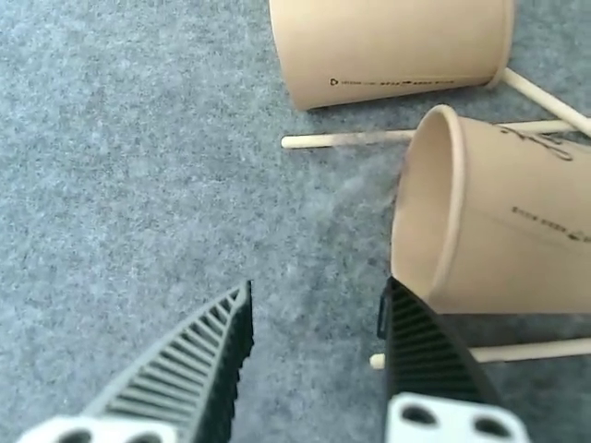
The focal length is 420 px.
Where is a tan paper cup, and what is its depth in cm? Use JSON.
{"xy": [491, 230], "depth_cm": 11.6}
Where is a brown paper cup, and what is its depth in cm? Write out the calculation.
Position in the image: (349, 51)
Edge pixels: (278, 54), (508, 54)
Size in the image = 508 - 278 = 230 px
Physical size: about 9.1 cm
Depth = focal length * physical size / size in the image = 420 * 9.1 / 230 = 16.6 cm
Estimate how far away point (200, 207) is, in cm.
19.8
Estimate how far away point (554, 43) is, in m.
0.20
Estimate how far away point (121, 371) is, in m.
0.18
